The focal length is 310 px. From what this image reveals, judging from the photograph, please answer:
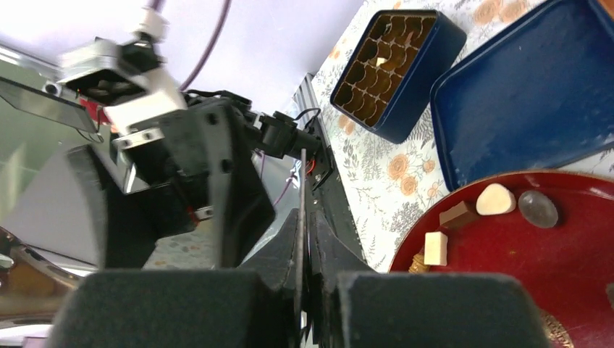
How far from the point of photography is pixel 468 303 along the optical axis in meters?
0.031

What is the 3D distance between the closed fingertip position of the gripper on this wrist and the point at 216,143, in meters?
0.100

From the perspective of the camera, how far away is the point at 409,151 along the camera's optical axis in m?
0.456

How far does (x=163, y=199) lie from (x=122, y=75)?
0.103 metres

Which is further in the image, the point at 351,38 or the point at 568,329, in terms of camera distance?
the point at 351,38

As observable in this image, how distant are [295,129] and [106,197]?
449mm

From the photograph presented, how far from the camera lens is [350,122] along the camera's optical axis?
24.42 inches

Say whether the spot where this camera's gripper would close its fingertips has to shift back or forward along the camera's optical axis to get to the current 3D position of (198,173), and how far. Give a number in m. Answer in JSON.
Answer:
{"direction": "forward", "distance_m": 0.101}

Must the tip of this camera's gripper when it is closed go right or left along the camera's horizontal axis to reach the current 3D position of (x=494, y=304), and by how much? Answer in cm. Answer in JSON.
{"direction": "right", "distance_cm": 1.9}

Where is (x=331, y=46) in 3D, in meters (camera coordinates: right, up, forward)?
(0.060, 0.356, 0.847)

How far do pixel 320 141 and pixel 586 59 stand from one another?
459 millimetres

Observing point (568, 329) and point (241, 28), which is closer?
point (568, 329)

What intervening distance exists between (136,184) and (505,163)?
0.361 metres

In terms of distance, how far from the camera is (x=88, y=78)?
0.203 m

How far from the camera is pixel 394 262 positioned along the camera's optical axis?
38.2cm

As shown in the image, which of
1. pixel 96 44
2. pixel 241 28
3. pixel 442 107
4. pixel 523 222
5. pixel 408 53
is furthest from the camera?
pixel 241 28

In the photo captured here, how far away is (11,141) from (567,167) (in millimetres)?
3679

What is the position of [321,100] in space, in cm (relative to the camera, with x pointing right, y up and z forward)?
(2.9, 18.7, 76.2)

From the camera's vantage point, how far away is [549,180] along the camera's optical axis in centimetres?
27.3

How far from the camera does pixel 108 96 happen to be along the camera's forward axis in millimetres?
226

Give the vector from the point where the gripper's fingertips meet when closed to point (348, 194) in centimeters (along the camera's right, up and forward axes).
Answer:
(6.8, -1.2, 40.0)

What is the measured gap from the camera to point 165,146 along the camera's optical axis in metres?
0.254

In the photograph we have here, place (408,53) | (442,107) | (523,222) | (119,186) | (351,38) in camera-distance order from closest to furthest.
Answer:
1. (119,186)
2. (523,222)
3. (442,107)
4. (408,53)
5. (351,38)

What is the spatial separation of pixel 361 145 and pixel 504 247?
305 millimetres

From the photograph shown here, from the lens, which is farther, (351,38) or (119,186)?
(351,38)

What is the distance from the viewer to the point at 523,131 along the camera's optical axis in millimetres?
323

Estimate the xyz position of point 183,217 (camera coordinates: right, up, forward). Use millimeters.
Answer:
(-110, -34, 272)
